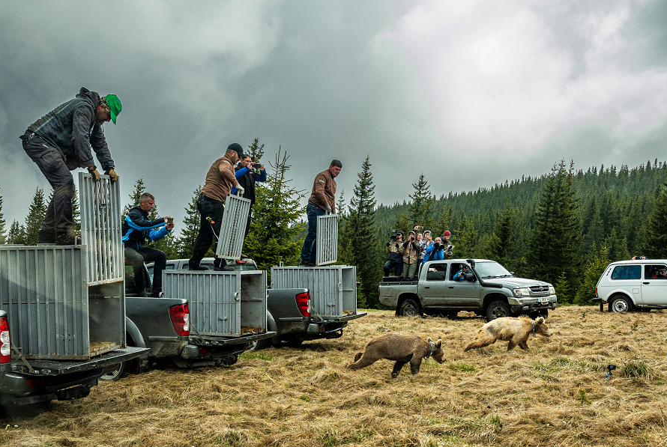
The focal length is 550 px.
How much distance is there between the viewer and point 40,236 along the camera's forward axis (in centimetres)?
540

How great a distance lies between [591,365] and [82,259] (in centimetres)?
668

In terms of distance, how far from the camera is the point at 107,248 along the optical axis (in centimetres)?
541

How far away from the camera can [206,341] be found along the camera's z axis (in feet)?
24.1

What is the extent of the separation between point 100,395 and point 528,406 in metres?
4.58

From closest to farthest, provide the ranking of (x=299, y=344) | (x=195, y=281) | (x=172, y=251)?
(x=195, y=281)
(x=299, y=344)
(x=172, y=251)

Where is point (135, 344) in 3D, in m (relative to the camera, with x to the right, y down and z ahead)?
(-2.45, 1.50, 6.68)

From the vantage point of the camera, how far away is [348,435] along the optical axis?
15.1 feet

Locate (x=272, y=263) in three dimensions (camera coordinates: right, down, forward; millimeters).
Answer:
(-2541, 1655, 22648)

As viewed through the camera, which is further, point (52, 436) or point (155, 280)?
point (155, 280)

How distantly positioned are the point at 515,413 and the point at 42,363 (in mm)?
4350

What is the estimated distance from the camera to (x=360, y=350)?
997 cm

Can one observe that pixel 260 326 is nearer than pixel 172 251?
Yes

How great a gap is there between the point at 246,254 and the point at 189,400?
16342mm

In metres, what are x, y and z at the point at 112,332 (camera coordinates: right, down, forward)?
(-2.33, 1.15, 5.69)

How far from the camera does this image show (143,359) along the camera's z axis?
6.79 m

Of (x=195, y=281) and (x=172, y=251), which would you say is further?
(x=172, y=251)

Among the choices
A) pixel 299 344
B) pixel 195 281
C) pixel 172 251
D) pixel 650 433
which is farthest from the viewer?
pixel 172 251

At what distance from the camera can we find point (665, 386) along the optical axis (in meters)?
6.35

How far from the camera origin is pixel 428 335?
11565 millimetres

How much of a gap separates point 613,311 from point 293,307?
11507 millimetres

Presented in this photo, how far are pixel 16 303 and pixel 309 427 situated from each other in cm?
290

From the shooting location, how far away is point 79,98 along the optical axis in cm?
565
